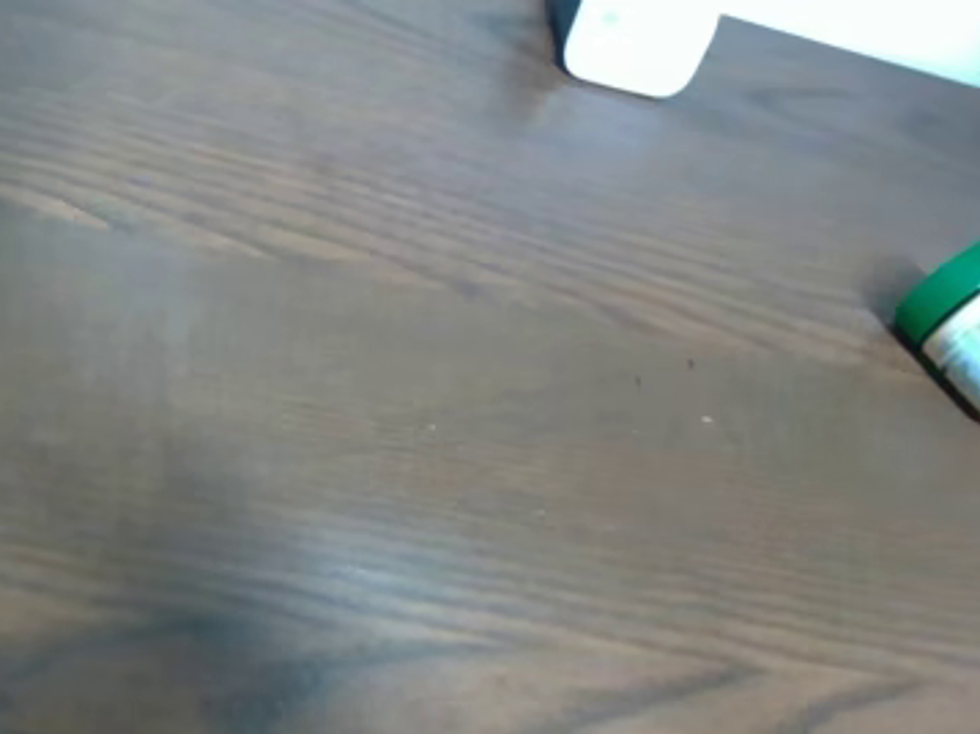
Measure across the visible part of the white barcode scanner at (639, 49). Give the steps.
Real span ≈ 8.8 cm
Edges: (559, 49), (704, 49)
Span in the image = 704 − 559 = 145 px
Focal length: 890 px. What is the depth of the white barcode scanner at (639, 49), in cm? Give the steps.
Depth = focal length × real span / span in the image = 890 × 8.8 / 145 = 54.0 cm
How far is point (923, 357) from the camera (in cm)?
50.8
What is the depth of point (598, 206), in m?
0.50
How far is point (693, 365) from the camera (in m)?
0.45
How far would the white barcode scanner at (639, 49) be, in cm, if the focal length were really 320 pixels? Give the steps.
Depth = focal length × real span / span in the image = 320 × 8.8 / 145 = 19.4 cm
